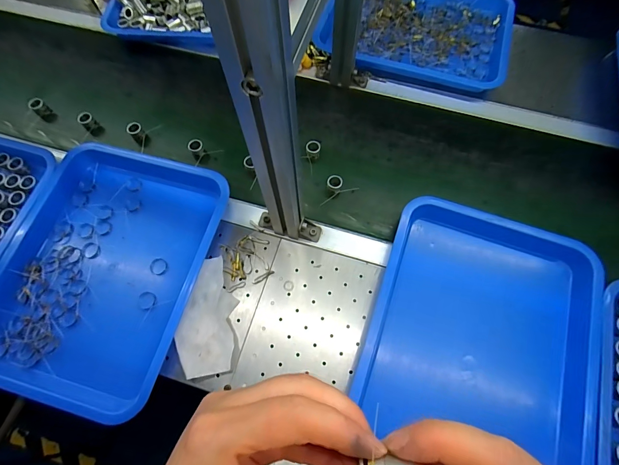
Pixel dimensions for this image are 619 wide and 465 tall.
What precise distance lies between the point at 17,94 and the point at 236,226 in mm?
542

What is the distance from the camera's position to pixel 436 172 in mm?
589

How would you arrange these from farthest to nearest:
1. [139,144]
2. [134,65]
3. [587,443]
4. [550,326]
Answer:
[134,65] → [139,144] → [550,326] → [587,443]

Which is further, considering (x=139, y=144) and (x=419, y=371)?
(x=139, y=144)

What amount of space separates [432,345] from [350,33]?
515 millimetres

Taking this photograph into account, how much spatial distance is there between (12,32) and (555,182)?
3.702 ft

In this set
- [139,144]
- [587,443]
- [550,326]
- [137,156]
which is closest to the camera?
[587,443]

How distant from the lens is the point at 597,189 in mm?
604

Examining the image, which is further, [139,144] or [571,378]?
[139,144]

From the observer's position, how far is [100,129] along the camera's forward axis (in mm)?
627

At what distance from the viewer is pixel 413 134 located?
0.617m

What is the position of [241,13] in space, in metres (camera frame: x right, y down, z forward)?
(-0.040, -0.128, 0.194)

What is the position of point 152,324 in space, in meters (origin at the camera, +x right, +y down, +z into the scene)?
(-0.231, 0.135, 0.488)

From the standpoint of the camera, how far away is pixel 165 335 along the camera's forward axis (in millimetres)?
455

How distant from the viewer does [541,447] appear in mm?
432

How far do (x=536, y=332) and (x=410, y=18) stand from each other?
25.66 inches

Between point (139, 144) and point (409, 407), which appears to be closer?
point (409, 407)

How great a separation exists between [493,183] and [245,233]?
0.433m

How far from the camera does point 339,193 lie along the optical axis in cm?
57.7

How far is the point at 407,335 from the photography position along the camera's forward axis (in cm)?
48.3

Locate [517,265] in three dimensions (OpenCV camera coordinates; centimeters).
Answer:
(32.5, 5.1, 51.7)

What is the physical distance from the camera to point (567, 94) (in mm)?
696

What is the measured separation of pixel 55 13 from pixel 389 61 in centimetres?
72.7
